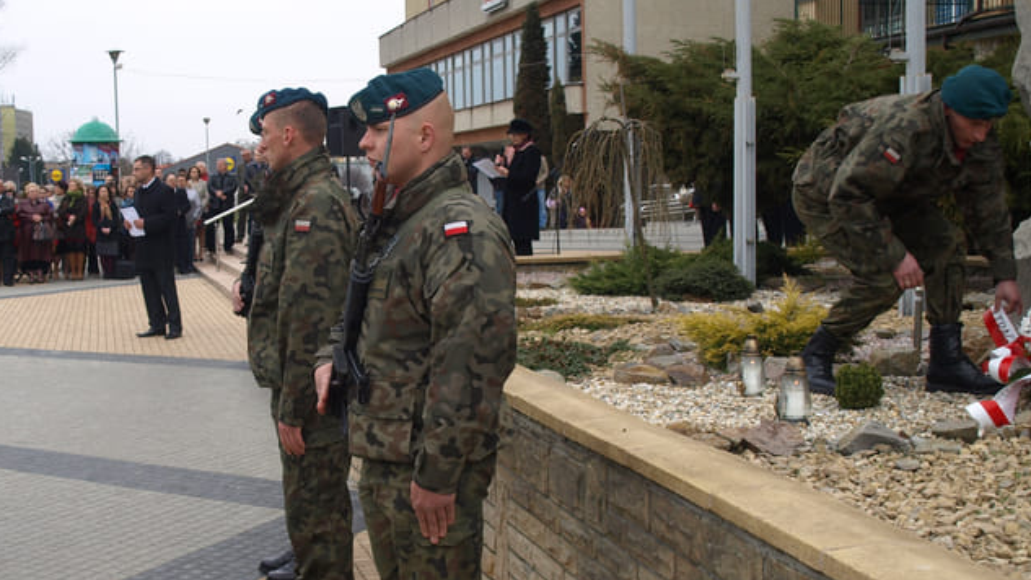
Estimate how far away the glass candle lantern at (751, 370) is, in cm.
658.8
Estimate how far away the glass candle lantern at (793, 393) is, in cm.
573.8
